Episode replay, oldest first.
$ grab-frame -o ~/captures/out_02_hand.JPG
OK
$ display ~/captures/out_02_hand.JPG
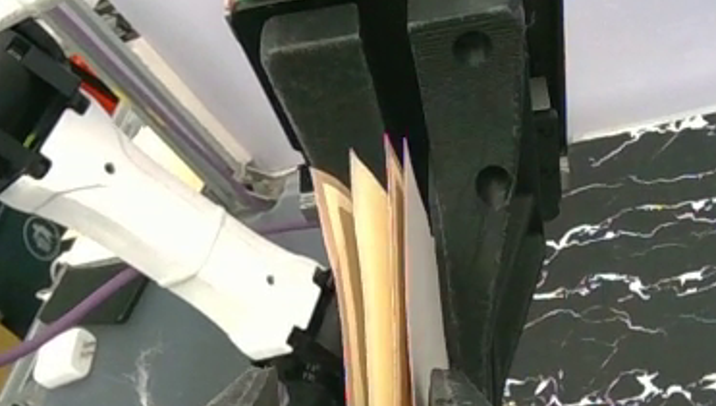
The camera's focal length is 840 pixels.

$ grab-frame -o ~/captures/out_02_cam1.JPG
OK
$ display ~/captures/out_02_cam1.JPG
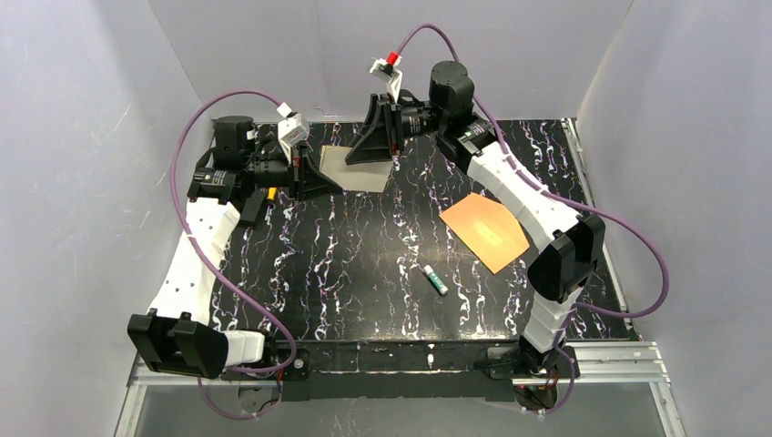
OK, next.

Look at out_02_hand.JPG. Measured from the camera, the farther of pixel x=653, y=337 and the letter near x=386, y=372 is pixel x=653, y=337.
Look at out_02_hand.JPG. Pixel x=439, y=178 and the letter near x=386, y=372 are 6.7 cm apart.
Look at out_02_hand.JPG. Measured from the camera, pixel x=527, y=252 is 23.9 cm away.
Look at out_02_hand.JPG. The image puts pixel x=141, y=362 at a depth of 86.6 cm.
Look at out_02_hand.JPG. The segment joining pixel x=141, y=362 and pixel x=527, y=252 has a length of 69.9 cm.
